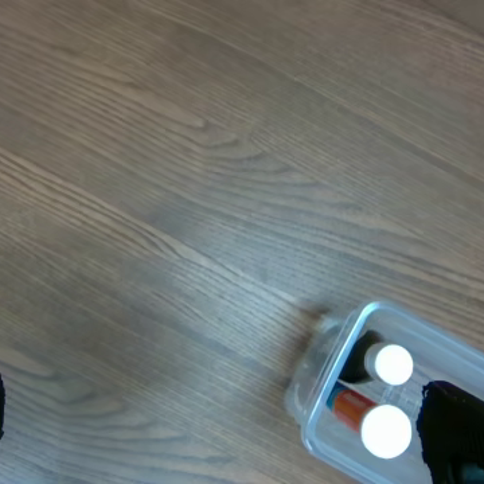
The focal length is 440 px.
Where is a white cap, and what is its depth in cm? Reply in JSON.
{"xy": [386, 424], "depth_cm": 29.3}
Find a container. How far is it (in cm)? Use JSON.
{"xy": [448, 360], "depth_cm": 44.6}
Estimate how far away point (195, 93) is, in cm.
45.0
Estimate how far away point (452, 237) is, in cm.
46.6
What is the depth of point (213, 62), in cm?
45.7
